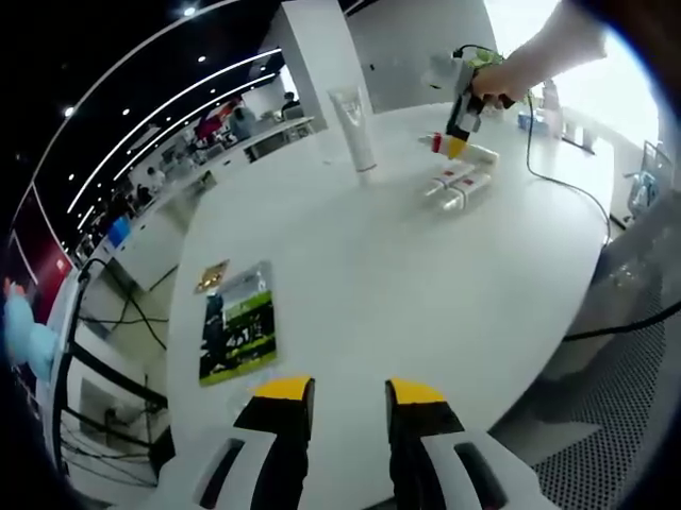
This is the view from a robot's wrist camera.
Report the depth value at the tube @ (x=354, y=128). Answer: Approx. 29.8 centimetres
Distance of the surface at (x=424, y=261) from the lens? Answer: Approx. 23.1 centimetres
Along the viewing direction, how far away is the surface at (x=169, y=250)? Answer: Approx. 196.1 centimetres
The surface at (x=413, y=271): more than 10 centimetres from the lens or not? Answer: Yes
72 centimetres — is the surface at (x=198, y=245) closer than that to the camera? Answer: Yes
